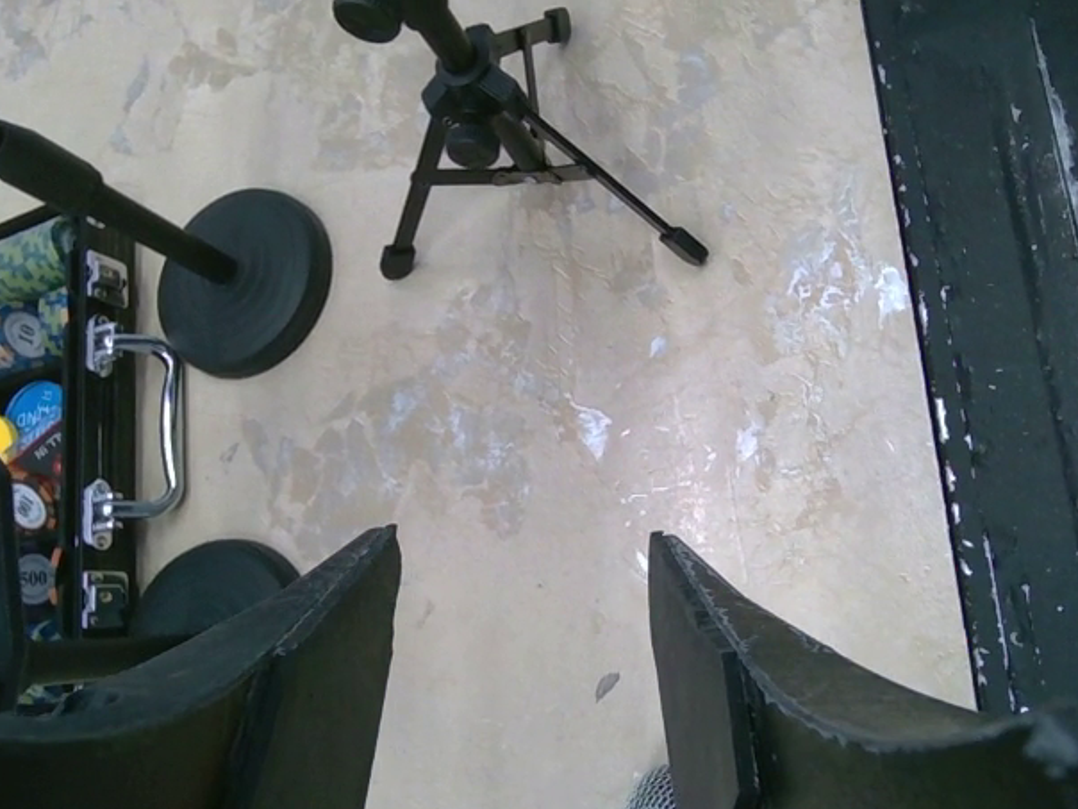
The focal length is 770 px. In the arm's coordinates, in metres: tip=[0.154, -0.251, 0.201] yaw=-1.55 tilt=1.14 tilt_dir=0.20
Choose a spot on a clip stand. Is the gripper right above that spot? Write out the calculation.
Clip stand: pixel (486, 111)
Spot straight below the gripper: (704, 589)
Error right in the image ≈ -0.060 m
Error up in the image ≈ 0.179 m
Image right, in the arm's axes = (cos(yaw), sin(yaw)) = (cos(-1.55), sin(-1.55)) = (0.021, -1.000)
Image up, in the arm's axes = (-sin(yaw), cos(yaw)) = (1.000, 0.021)
Move = error right * image right + error up * image up = -0.060 * (0.021, -1.000) + 0.179 * (1.000, 0.021) = (0.178, 0.064) m
Goal = tip + move = (0.154, -0.251) + (0.178, 0.064) = (0.332, -0.187) m
Length of the move = sqrt(0.178^2 + 0.064^2) = 0.189 m
Lined up (within 0.02 m)? 0.189 >= 0.02, so no
